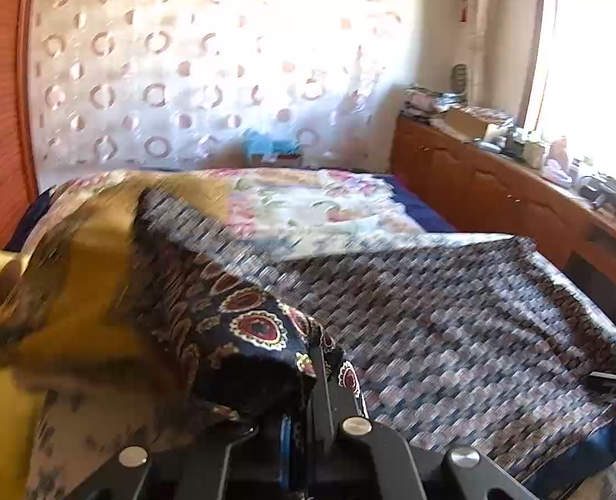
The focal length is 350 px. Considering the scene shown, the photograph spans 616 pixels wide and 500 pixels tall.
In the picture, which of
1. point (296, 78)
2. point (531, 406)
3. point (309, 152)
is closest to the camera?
point (531, 406)

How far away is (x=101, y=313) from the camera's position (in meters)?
0.185

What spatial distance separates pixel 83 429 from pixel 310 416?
19.6 centimetres

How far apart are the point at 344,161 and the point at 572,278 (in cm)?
157.0

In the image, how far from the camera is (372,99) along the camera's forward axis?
6.835 feet

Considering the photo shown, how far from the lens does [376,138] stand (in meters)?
2.250

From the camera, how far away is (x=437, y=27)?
1.931 meters

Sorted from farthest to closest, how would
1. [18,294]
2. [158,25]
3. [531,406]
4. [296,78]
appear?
[296,78]
[158,25]
[531,406]
[18,294]

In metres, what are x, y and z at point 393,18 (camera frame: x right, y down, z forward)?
(0.555, -1.502, 1.825)

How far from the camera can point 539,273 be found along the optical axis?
41.2 cm

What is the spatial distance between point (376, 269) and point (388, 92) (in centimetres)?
207.9

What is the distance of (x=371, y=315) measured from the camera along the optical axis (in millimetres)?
316

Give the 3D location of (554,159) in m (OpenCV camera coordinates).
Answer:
(1.227, -0.469, 1.364)

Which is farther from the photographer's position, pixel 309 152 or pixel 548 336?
pixel 309 152

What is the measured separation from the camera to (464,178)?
5.664ft

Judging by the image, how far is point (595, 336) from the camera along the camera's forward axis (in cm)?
31.1

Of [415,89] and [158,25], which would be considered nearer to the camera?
[158,25]

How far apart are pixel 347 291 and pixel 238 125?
183.1cm

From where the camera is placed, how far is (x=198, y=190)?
367 millimetres

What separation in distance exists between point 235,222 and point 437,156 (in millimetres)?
1394

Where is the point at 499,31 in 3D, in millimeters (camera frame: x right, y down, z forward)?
(1217, -1413, 1635)

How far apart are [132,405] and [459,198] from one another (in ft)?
6.197

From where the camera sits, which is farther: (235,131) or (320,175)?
(235,131)
